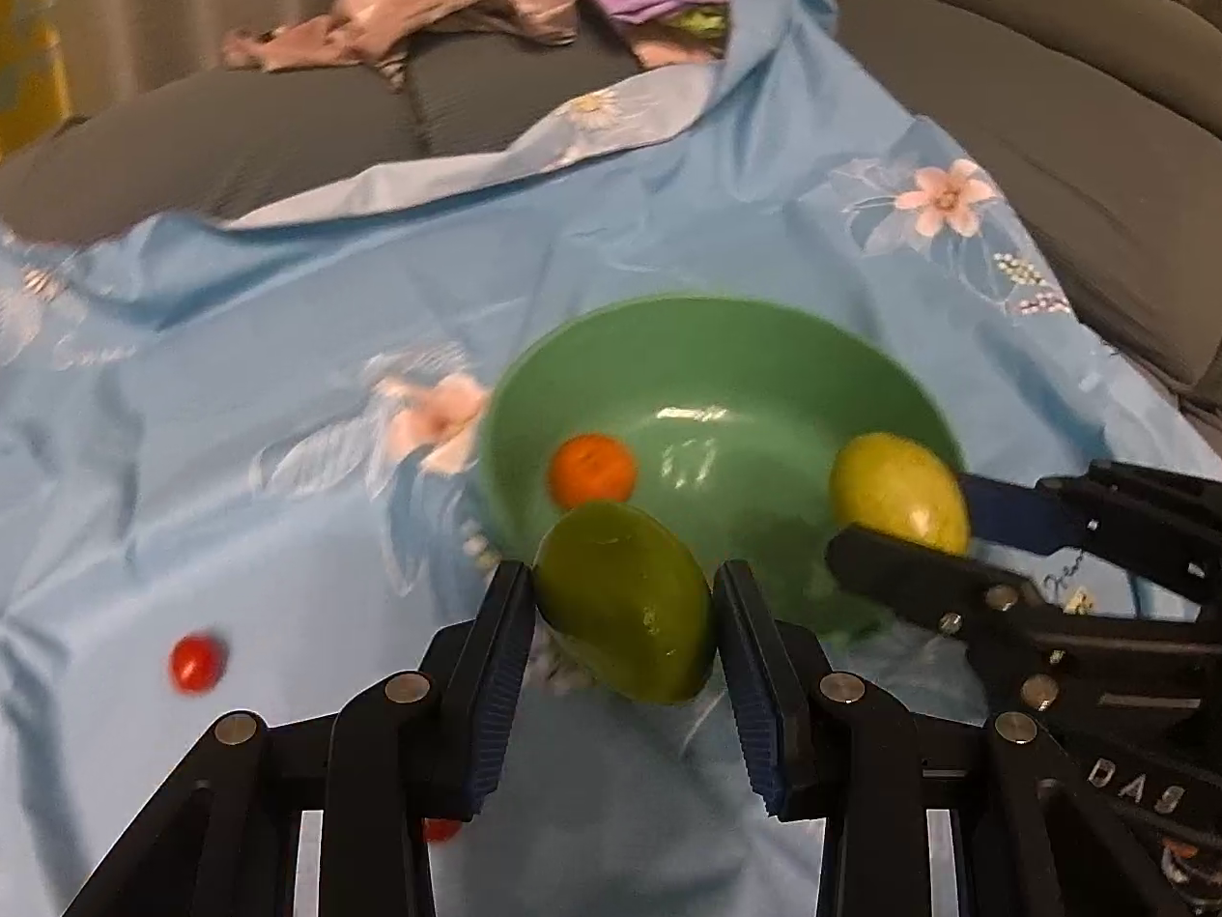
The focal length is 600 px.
If this photo were mirrored horizontally, which would appear on the left, the yellow-green fruit at x=892, y=486 or the green fruit at x=623, y=595?
[1] the green fruit
[2] the yellow-green fruit
Answer: [2]
Which way should the wrist shift in the image, right or left, to go from hovering above the yellow-green fruit at x=892, y=486 to hovering above the green fruit at x=623, y=595?
[1] right
[2] left
Answer: [2]
Where should a robot be, right or left of the blue cloth at x=188, y=425, to push it away from the side edge of the picture it's nearest?
[1] left
[2] right
Answer: [1]
